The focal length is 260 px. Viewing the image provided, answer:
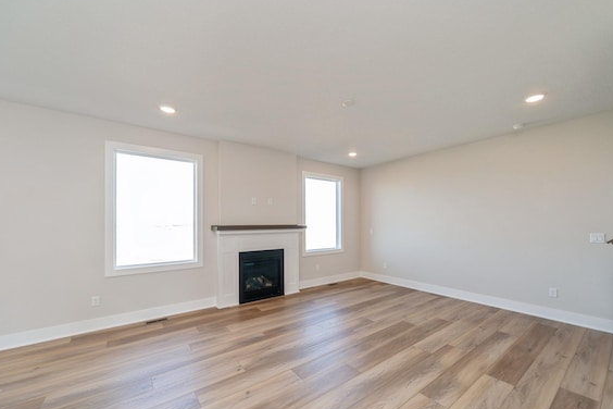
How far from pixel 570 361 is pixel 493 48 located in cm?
285

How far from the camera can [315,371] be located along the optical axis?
225 cm

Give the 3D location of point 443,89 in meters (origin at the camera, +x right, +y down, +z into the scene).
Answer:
(1.36, -1.13, 2.44)

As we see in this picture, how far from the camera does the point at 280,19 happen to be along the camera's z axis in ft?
5.34

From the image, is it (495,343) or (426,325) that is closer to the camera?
(495,343)

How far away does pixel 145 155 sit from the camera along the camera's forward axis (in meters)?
3.72

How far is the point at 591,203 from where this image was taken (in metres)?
2.92

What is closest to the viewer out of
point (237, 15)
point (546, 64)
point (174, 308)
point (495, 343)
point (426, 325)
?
point (237, 15)

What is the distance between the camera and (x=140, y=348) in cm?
279

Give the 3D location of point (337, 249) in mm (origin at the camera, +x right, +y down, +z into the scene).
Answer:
(716, 1003, 5691)

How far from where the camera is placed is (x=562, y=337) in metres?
2.69

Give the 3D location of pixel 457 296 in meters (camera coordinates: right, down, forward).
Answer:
(2.57, 1.56, 4.21)

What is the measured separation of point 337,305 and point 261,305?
119cm

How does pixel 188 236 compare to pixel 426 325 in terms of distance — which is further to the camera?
pixel 188 236

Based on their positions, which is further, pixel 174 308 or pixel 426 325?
pixel 174 308

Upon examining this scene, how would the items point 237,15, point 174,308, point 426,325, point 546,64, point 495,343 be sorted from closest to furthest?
1. point 237,15
2. point 546,64
3. point 495,343
4. point 426,325
5. point 174,308

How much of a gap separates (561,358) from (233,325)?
11.4ft

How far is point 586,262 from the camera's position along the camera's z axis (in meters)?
2.95

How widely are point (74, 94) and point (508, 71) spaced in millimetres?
4117

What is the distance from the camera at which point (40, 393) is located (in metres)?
2.13

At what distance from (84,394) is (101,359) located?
22.6 inches

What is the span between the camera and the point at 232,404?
6.23ft

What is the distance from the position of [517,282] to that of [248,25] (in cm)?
450
